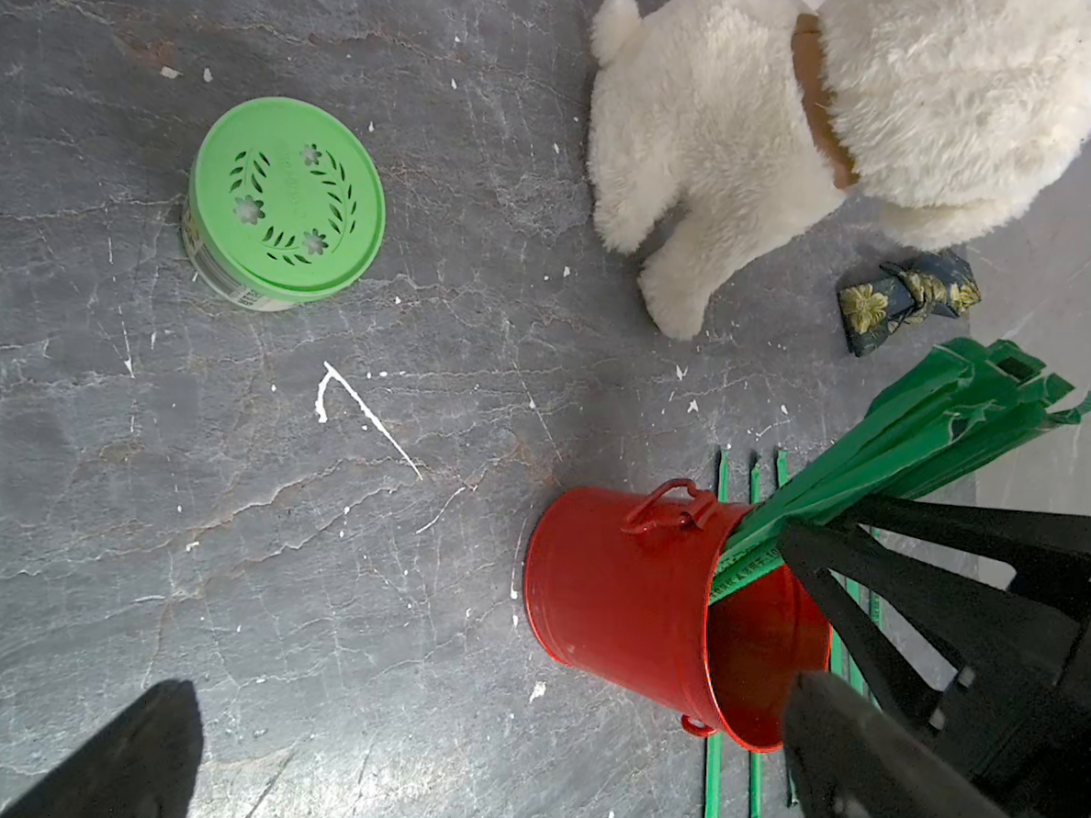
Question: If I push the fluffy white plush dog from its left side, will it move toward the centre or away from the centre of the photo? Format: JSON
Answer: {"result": "away from the centre"}

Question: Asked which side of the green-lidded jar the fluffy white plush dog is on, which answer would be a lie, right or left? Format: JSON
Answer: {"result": "left"}

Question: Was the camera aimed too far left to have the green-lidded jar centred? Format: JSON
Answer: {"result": "no"}

